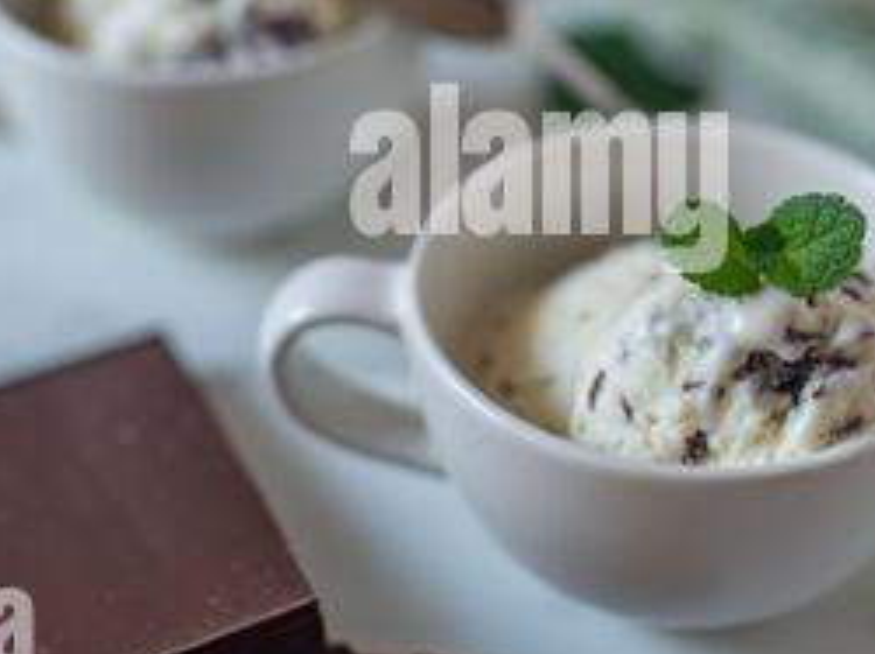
Between the white ceramic cup at (596, 491) and the spoon in cup at (467, 12), which is at greater depth? Reply in plain English. Answer: Of the white ceramic cup at (596, 491) and the spoon in cup at (467, 12), the one farther from the camera is the spoon in cup.
How long is the mint sprig at (768, 246) physically? Reply in plain English. Answer: The true length of the mint sprig at (768, 246), not its pixel size, is 4 cm.
